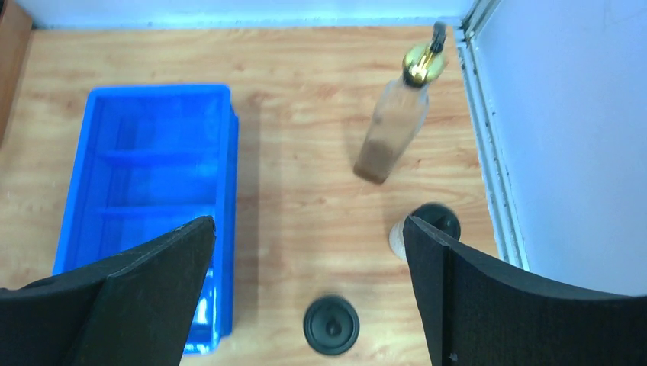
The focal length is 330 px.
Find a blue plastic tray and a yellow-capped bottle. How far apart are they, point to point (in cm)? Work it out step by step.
Blue plastic tray: pixel (153, 173), depth: about 50.6 cm
Yellow-capped bottle: pixel (400, 110), depth: about 32.3 cm
Difference across the image: about 34.3 cm
Depth difference = 50.6 - 32.3 = 18.3 cm
Straight-line distance = sqrt(difference across the image^2 + depth difference^2) = sqrt(34.3^2 + 18.3^2) = 38.9 cm
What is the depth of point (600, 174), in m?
0.397
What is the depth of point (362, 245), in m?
0.488
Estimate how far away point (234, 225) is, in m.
0.479
